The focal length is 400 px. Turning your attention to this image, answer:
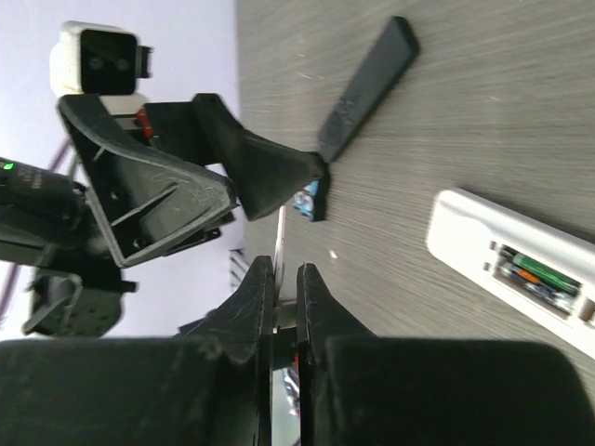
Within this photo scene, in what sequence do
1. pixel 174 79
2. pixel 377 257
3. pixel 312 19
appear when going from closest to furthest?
pixel 377 257 → pixel 312 19 → pixel 174 79

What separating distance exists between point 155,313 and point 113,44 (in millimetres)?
615

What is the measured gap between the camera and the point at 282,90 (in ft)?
1.70

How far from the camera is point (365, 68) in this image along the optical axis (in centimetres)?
32.8

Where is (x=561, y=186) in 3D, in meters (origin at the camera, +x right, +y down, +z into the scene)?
(0.138, -0.019, 0.209)

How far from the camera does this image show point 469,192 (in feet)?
0.84

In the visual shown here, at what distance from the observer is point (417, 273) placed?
12.51 inches

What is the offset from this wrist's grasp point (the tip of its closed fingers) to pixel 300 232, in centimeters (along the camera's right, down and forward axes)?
(0.7, -0.5, 36.1)

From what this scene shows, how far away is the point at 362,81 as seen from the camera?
335 millimetres

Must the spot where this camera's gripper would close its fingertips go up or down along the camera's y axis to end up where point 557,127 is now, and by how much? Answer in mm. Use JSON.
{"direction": "up", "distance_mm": 67}

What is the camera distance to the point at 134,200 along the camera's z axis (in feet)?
0.71

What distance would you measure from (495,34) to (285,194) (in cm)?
15.5

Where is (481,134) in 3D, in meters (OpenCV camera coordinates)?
(0.115, -0.055, 0.250)

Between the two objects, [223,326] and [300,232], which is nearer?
[223,326]

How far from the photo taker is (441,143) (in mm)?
281

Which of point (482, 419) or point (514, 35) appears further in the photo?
point (514, 35)

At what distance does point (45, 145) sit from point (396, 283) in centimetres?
59.0

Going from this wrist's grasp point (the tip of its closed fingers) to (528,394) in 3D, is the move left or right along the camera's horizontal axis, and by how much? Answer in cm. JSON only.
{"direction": "right", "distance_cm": 2.1}

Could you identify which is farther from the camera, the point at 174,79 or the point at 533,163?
the point at 174,79

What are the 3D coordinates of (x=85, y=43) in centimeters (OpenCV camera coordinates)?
(-13.2, -11.2, 24.8)

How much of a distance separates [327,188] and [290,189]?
0.18m

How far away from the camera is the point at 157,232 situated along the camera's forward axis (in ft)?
0.69

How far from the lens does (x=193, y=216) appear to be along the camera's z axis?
0.20m

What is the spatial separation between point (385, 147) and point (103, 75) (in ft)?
0.71

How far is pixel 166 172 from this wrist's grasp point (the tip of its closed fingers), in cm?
9.0

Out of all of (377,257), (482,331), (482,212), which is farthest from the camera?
(377,257)
